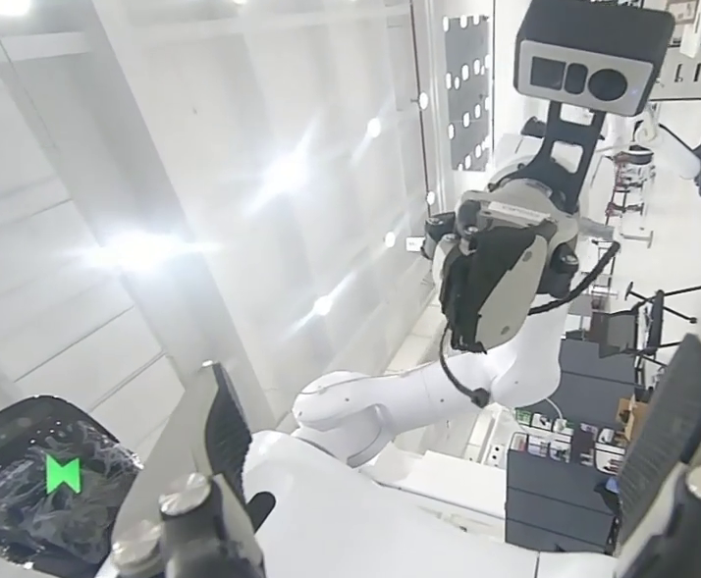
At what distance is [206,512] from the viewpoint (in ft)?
0.288

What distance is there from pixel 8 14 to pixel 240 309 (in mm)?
2482

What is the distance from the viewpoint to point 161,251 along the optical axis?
392.5 centimetres

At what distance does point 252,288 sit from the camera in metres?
4.848

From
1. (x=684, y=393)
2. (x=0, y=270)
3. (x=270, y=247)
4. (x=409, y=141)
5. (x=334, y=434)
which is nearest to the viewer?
(x=684, y=393)

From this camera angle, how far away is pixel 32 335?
3.302m

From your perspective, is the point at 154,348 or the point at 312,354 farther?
the point at 312,354

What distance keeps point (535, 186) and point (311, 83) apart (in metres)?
5.531

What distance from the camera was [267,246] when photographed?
5.006 metres

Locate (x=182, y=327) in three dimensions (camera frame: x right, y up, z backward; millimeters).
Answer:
(-1502, -394, -4450)

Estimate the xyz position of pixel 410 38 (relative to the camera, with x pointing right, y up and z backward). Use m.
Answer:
(0.976, 3.654, -6.808)

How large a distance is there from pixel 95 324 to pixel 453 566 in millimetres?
3820

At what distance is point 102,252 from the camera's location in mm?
3658

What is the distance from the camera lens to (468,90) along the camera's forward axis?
23.999 feet

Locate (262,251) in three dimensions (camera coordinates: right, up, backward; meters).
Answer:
(-0.857, 0.356, -4.949)

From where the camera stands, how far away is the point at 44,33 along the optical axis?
127.86 inches

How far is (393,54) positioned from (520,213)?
708.8 centimetres

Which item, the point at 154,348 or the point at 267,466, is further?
the point at 154,348

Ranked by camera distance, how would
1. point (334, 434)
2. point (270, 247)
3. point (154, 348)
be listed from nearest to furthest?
point (334, 434) < point (154, 348) < point (270, 247)

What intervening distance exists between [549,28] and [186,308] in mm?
4501

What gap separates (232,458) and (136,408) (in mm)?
4377

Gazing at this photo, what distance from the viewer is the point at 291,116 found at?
5086 millimetres

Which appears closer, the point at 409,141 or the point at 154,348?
the point at 154,348
